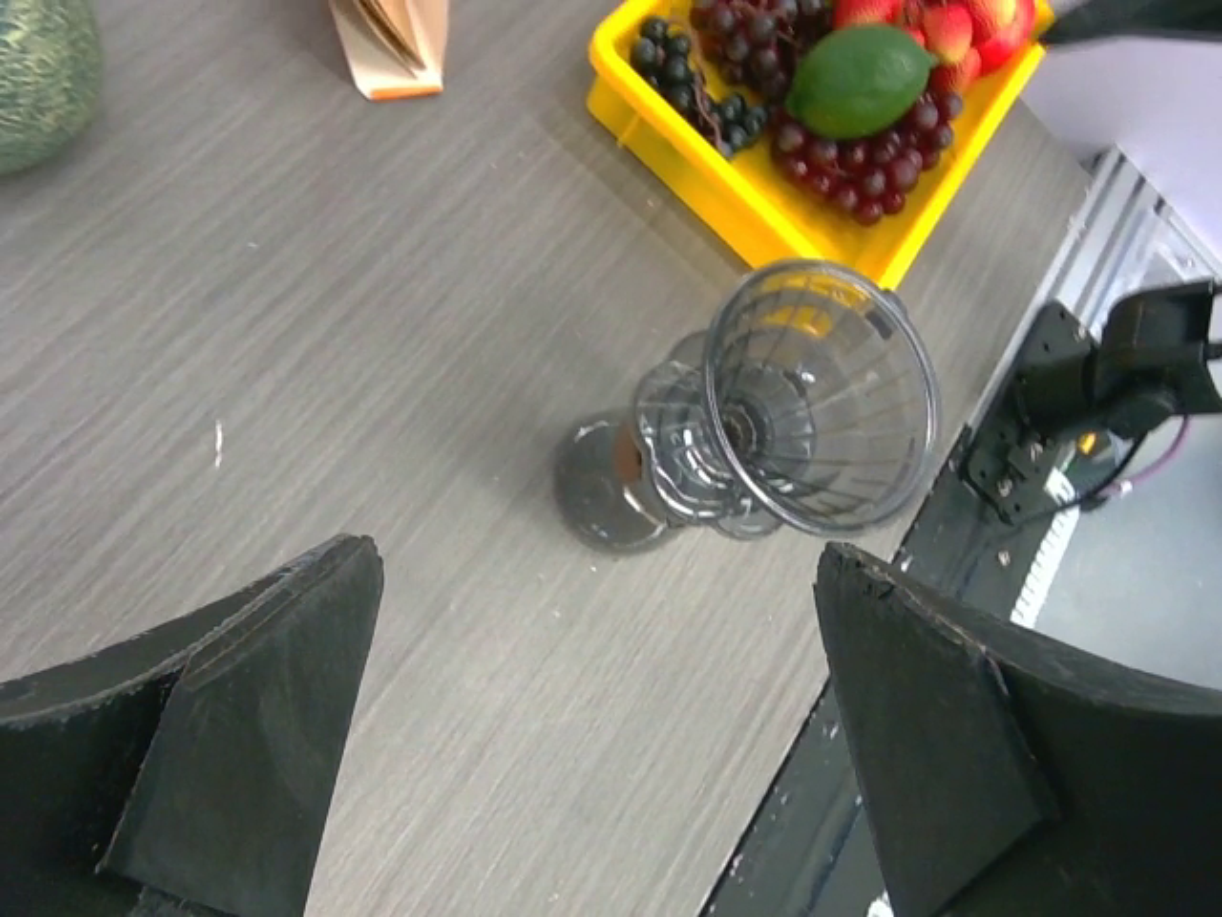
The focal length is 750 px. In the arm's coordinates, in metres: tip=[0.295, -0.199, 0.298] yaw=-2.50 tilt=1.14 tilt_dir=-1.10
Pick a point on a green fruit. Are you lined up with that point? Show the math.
Green fruit: pixel (863, 75)
Where the gripper would land if it went straight down: (426, 609)
Offset right in the image ≈ 0.240 m
Offset up in the image ≈ 0.325 m
Image right, in the arm's axes = (cos(yaw), sin(yaw)) = (cos(-2.50), sin(-2.50)) = (-0.801, -0.598)
Image up, in the arm's axes = (-sin(yaw), cos(yaw)) = (0.598, -0.801)
Move = offset right × image right + offset up × image up = 0.240 × (-0.801, -0.598) + 0.325 × (0.598, -0.801) = (0.002, -0.404) m
Goal = tip + move = (0.295, -0.199) + (0.002, -0.404) = (0.297, -0.603) m
Distance to move = √(0.002² + (-0.404)²) = 0.404 m
Lined up (within 0.02 m)? 0.404 ≥ 0.02, so no
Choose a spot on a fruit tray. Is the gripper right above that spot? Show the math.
Fruit tray: pixel (739, 195)
Where the gripper would land if it went straight down: (426, 609)
Offset right in the image ≈ 0.169 m
Offset up in the image ≈ 0.248 m
Image right, in the arm's axes = (cos(yaw), sin(yaw)) = (cos(-2.50), sin(-2.50)) = (-0.801, -0.598)
Image up, in the arm's axes = (-sin(yaw), cos(yaw)) = (0.598, -0.801)
Move = offset right × image right + offset up × image up = 0.169 × (-0.801, -0.598) + 0.248 × (0.598, -0.801) = (0.013, -0.300) m
Goal = tip + move = (0.295, -0.199) + (0.013, -0.300) = (0.308, -0.499) m
Distance to move = √(0.013² + (-0.300)²) = 0.300 m
Lined up (within 0.02 m)? 0.300 ≥ 0.02, so no
